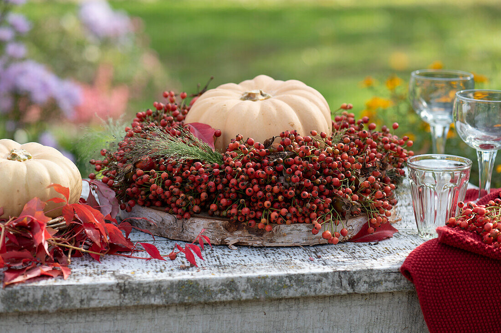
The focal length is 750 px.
### The dried grass sprig at (x=172, y=147) to the small pale pumpkin at (x=261, y=109), how far?
Options: 12 centimetres | 7 centimetres
12 centimetres

### How much jaw opening does the wine glass at (x=437, y=99) require?
Options: 4 centimetres | 9 centimetres
9 centimetres

### How much distance separates the camera from the birch wood slice at (x=230, y=229)?
Options: 88 centimetres | 340 centimetres | 173 centimetres | 45 centimetres
88 centimetres

### How long is the rosehip wreath at (x=256, y=171) physically?
Options: 89 centimetres | 24 centimetres | 37 centimetres | 57 centimetres
37 centimetres

### The wine glass at (x=437, y=99) — depth?
Options: 163 centimetres | 106 centimetres
106 centimetres

### what's the real distance the birch wood slice at (x=230, y=229) to the rosehip wreath at (x=256, y=171)
Options: 8 centimetres | 5 centimetres
8 centimetres

### So how long's the birch wood slice at (x=230, y=229)?
Options: 8 centimetres | 32 centimetres | 16 centimetres
32 centimetres

